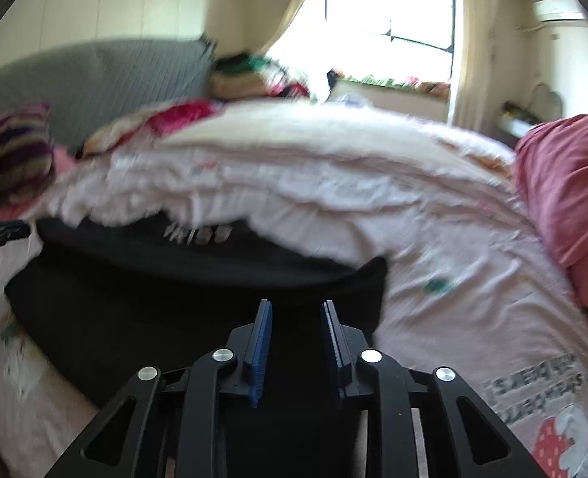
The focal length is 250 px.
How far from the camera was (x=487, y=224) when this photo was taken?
335 millimetres

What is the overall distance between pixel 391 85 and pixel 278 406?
2908 millimetres

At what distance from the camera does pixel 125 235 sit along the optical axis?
0.924 ft

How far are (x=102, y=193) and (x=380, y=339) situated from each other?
22.84 inches

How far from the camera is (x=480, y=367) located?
14.7 centimetres

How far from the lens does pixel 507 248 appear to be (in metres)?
0.282

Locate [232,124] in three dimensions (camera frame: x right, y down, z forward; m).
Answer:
(-0.243, -0.451, 0.891)

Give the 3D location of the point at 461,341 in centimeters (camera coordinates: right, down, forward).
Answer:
(14.9, 9.0, 17.2)

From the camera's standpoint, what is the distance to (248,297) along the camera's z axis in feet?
0.615

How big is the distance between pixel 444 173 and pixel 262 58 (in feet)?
6.047

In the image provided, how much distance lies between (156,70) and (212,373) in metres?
1.633

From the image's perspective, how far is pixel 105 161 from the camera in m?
0.553

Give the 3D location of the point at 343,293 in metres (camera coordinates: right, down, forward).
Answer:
(0.038, 0.042, 0.187)

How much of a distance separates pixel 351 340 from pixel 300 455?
0.310 feet

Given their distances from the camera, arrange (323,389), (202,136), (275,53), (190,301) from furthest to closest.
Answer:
1. (275,53)
2. (202,136)
3. (190,301)
4. (323,389)

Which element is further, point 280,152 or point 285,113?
point 285,113

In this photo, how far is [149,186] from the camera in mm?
425

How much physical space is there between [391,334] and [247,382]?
156 millimetres

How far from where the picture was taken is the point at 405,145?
712 millimetres

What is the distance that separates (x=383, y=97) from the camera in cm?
226.2

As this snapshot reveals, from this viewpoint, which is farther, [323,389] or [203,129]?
[203,129]

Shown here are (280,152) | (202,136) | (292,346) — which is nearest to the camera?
(292,346)

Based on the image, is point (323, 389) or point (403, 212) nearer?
point (323, 389)
